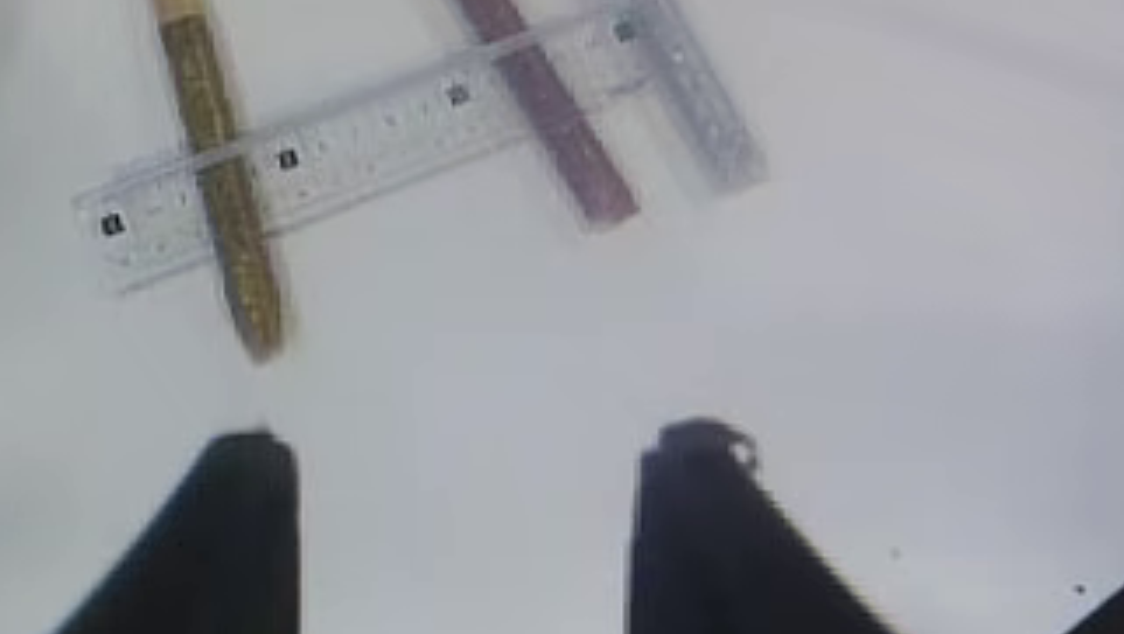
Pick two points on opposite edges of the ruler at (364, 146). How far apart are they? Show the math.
True span ~ 16.4 cm
Edge pixels: (87, 244), (645, 47)
Span in pixels = sqrt((645 - 87)**2 + (244 - 47)**2) = 592 px
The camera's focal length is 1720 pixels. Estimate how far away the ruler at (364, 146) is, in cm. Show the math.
Depth = focal length * true span / span in pixels = 1720 * 16.4 / 592 = 47.6 cm
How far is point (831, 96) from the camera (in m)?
0.486
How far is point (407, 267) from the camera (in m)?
0.472
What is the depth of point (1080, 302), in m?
0.471
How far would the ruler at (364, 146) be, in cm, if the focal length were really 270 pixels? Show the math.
Depth = focal length * true span / span in pixels = 270 * 16.4 / 592 = 7.5 cm
